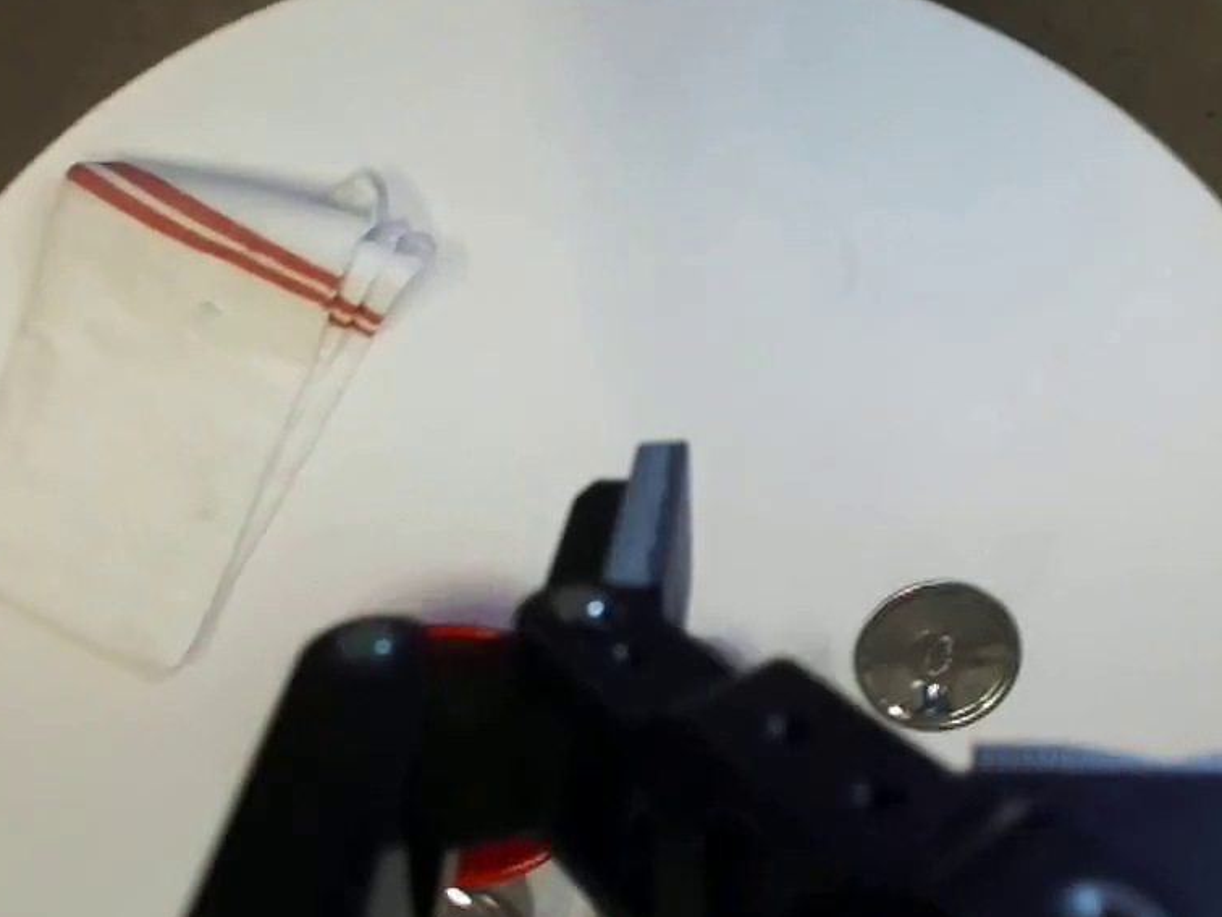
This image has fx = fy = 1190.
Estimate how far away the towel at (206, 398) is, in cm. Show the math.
True size: about 16.1 cm
Edges: (26, 307), (310, 451)
Size in pixels = sqrt((310 - 26)^2 + (451 - 307)^2) = 318 px
Depth = focal length * true size / size in pixels = 1190 * 16.1 / 318 = 60.2 cm
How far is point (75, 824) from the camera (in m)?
0.690
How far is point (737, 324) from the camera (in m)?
0.630
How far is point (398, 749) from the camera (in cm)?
9.5
